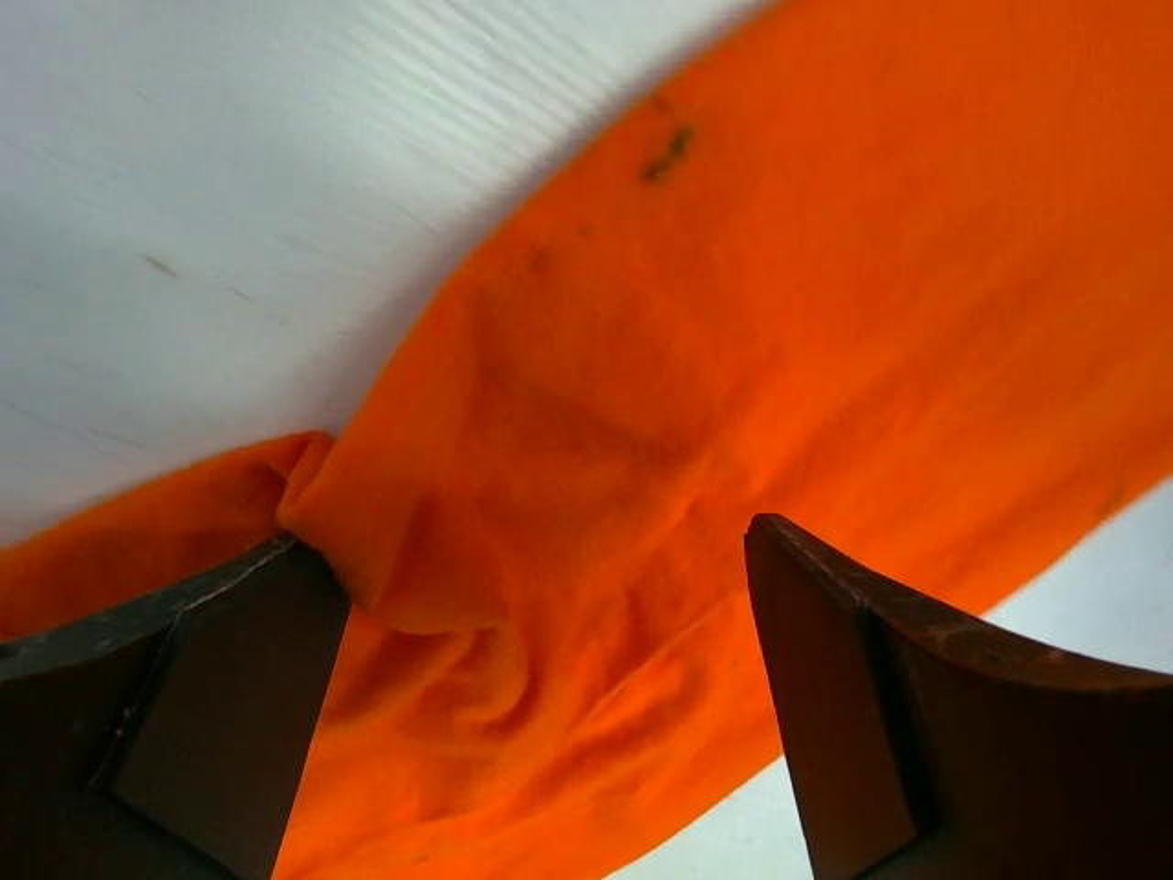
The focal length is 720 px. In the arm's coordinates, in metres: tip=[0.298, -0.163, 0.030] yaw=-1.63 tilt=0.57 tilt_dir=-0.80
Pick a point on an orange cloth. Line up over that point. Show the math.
Orange cloth: at (849, 288)
Spot straight below the gripper: (535, 511)
Error right in the picture ≈ 0.078 m
Error up in the picture ≈ 0.040 m
Picture right, in the arm's axes = (cos(yaw), sin(yaw)) = (cos(-1.63), sin(-1.63)) = (-0.059, -0.998)
Picture up, in the arm's axes = (-sin(yaw), cos(yaw)) = (0.998, -0.059)
Move = error right * picture right + error up * picture up = 0.078 * (-0.059, -0.998) + 0.040 * (0.998, -0.059) = (0.035, -0.080) m
New position = tip + move = (0.298, -0.163) + (0.035, -0.080) = (0.333, -0.243) m
Distance to move = sqrt(0.035^2 + (-0.080)^2) = 0.087 m
Lined up before the move (within 0.02 m)? 0.087 >= 0.02, so no
